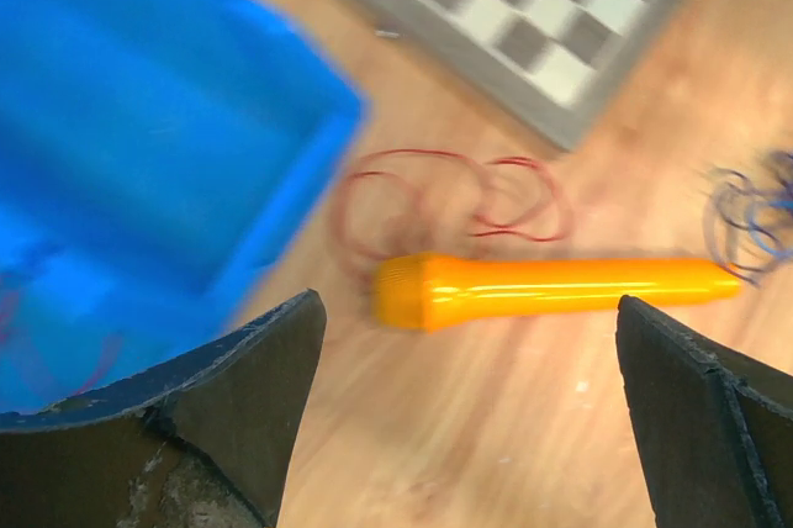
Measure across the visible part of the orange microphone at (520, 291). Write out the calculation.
True size ≈ 23.4 cm
Opposite edges: (374, 291), (738, 291)
Size in the image = 738 − 374 = 364 px
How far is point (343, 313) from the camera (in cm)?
34.6
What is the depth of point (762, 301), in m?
0.374
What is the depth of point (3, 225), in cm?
22.6
